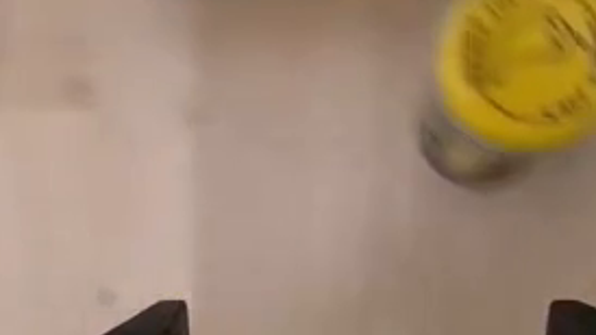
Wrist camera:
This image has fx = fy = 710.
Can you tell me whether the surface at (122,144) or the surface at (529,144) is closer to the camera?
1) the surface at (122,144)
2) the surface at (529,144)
2
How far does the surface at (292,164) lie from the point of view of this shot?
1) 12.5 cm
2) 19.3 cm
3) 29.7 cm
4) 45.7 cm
3
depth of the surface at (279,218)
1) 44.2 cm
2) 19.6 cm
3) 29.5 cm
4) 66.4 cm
3
